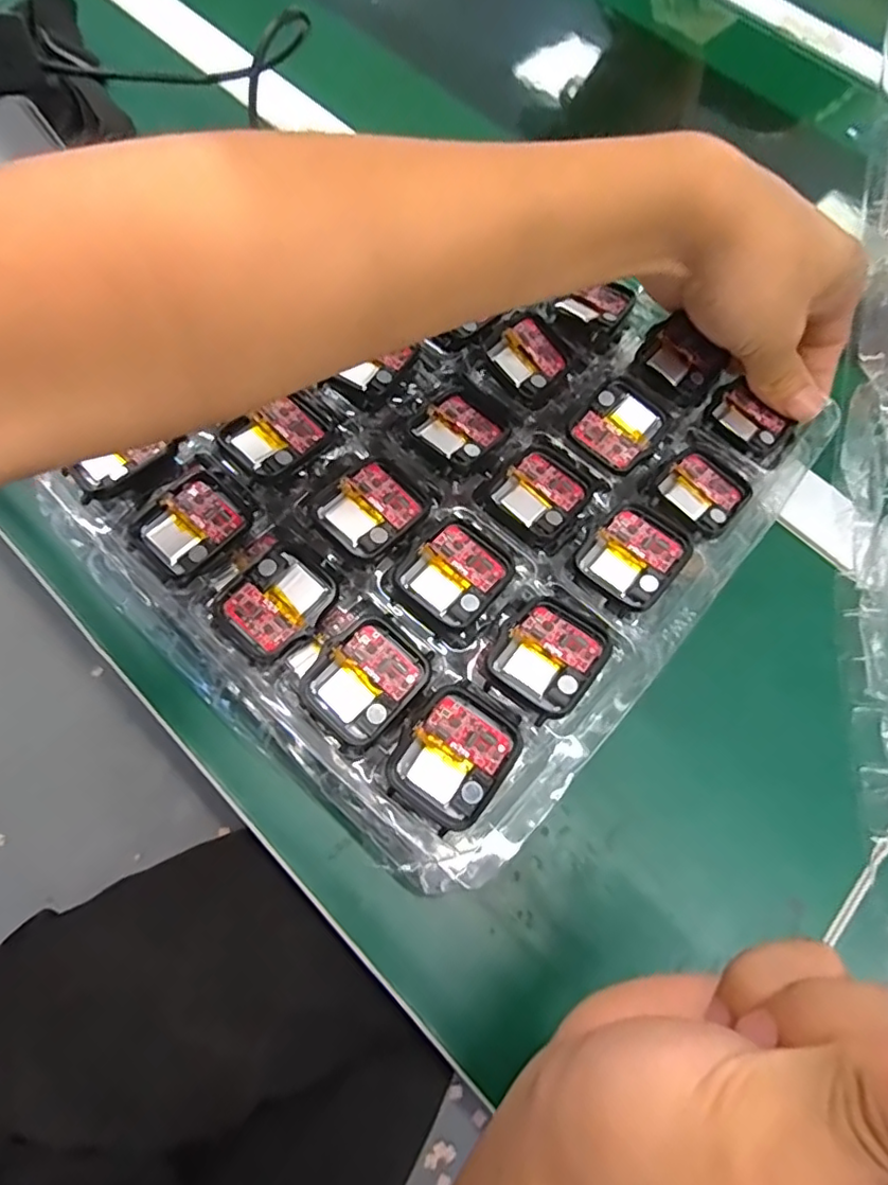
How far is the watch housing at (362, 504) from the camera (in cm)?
25.0
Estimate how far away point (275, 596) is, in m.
0.24
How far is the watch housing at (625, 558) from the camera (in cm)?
25.1
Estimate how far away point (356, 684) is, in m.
0.23
